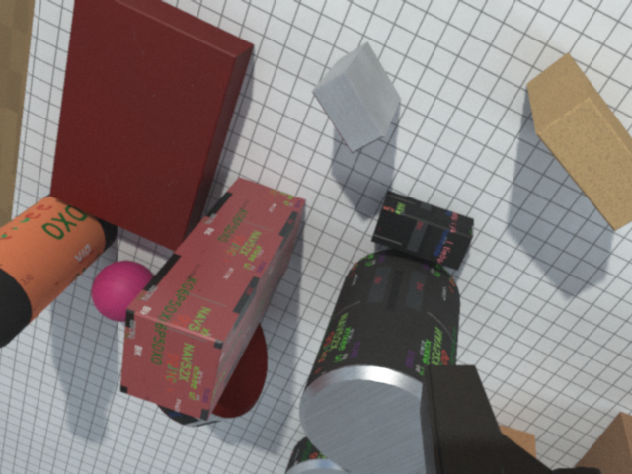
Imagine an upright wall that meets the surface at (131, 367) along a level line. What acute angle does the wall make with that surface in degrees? 90
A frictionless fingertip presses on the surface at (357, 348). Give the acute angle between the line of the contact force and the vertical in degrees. 90
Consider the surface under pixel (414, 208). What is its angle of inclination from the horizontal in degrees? 90
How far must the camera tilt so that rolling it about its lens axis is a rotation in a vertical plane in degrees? 56
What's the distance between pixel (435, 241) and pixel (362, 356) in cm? 8.4
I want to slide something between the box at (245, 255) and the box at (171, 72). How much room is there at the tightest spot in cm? 1.4
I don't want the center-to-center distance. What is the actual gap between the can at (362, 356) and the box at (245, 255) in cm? 3.6
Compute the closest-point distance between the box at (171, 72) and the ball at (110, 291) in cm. 3.3
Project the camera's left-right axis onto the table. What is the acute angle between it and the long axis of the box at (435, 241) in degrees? 13
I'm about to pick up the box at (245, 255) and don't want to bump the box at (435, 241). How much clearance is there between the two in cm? 4.4
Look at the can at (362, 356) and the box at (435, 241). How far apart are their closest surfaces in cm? 0.7
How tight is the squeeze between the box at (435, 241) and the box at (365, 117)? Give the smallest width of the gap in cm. 4.5
